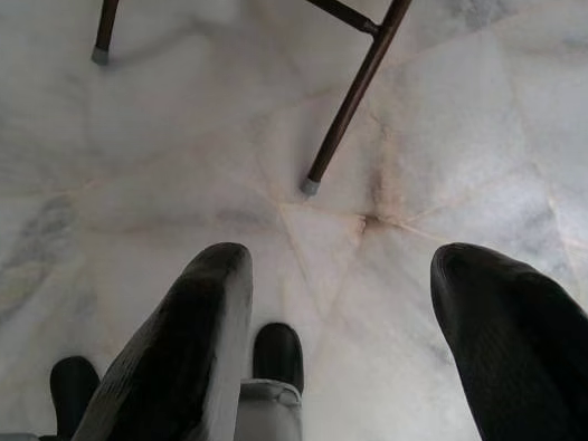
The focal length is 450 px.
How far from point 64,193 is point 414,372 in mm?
597

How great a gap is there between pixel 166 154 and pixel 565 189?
1.998ft

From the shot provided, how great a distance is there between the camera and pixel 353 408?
0.65m

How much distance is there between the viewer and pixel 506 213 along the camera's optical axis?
68.8 centimetres

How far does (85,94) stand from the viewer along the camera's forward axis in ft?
2.38

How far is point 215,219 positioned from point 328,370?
0.28 m

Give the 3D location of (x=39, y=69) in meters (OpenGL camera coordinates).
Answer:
(-0.432, 0.256, -0.748)

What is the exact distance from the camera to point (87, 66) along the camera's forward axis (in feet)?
2.42

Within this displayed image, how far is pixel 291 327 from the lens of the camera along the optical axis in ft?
2.17

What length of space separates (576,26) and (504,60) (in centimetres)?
12.3

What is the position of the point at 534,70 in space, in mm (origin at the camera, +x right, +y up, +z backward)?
(369, 230, -713)

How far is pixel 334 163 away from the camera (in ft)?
2.27

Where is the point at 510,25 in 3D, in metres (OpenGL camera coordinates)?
(0.335, 0.304, -0.720)

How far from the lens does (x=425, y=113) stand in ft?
2.31

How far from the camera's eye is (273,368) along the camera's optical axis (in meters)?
0.64

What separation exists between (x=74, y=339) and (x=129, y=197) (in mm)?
231

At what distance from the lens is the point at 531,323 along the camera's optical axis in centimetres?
6.7

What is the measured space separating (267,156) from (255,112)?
0.243 feet
